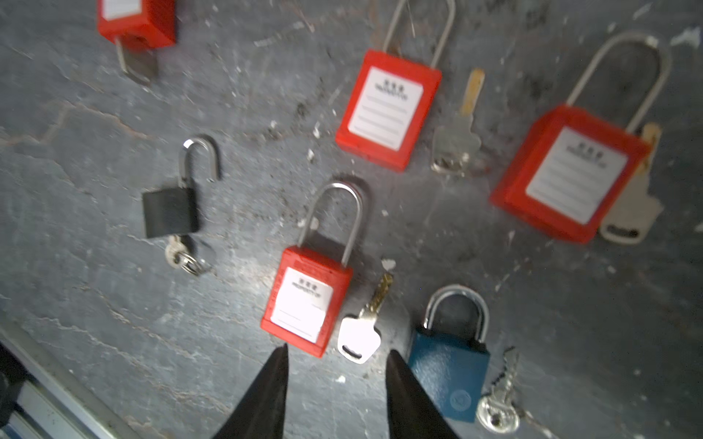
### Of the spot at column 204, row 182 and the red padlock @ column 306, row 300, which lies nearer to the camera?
red padlock @ column 306, row 300

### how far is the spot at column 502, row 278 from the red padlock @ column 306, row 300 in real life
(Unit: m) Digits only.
0.105

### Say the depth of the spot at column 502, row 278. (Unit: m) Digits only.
0.131

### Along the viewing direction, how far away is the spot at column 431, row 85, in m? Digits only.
0.117

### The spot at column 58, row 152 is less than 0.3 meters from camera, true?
yes

